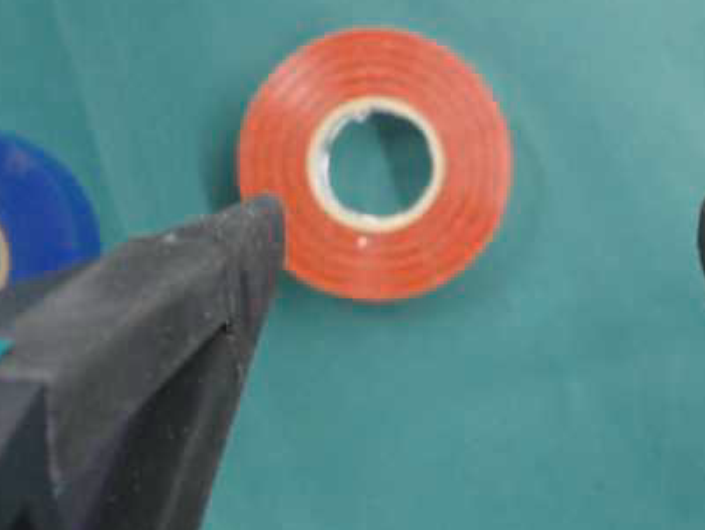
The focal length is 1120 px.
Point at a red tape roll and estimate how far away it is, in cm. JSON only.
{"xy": [342, 76], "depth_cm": 31.2}
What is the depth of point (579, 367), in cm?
33.0
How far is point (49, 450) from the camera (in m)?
0.092
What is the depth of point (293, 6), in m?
0.330
